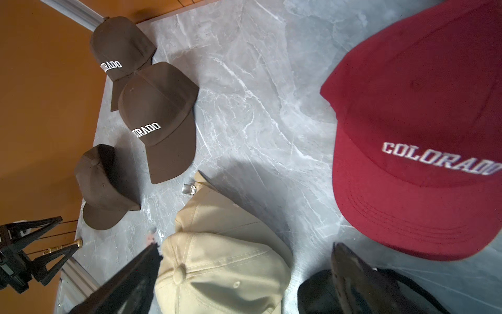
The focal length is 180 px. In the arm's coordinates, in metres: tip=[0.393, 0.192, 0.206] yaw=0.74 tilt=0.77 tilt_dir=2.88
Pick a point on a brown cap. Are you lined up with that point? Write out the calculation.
Brown cap: pixel (157, 98)
Spot straight below the gripper: (305, 210)
Offset right in the image ~ -0.237 m
Offset up in the image ~ 0.176 m
Image right, in the arm's axes = (cos(yaw), sin(yaw)) = (cos(0.74), sin(0.74)) = (0.738, 0.674)
Image up, in the arm's axes = (-sin(yaw), cos(yaw)) = (-0.674, 0.738)
Move = offset right * image right + offset up * image up = -0.237 * (0.738, 0.674) + 0.176 * (-0.674, 0.738) = (-0.294, -0.030) m
New position = tip + move = (0.393, 0.192) + (-0.294, -0.030) = (0.099, 0.162) m
Distance to move = sqrt((-0.294)**2 + (-0.030)**2) = 0.296 m
Lined up (within 0.02 m)? 0.296 >= 0.02, so no
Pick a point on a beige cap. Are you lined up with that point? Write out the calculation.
Beige cap: pixel (225, 272)
Spot straight below the gripper: (305, 210)
Offset right in the image ~ -0.066 m
Offset up in the image ~ -0.052 m
Image right, in the arm's axes = (cos(yaw), sin(yaw)) = (cos(0.74), sin(0.74)) = (0.738, 0.674)
Image up, in the arm's axes = (-sin(yaw), cos(yaw)) = (-0.674, 0.738)
Move = offset right * image right + offset up * image up = -0.066 * (0.738, 0.674) + (-0.052) * (-0.674, 0.738) = (-0.014, -0.083) m
New position = tip + move = (0.393, 0.192) + (-0.014, -0.083) = (0.379, 0.109) m
Distance to move = sqrt((-0.014)**2 + (-0.083)**2) = 0.084 m
Lined up (within 0.02 m)? 0.084 >= 0.02, so no
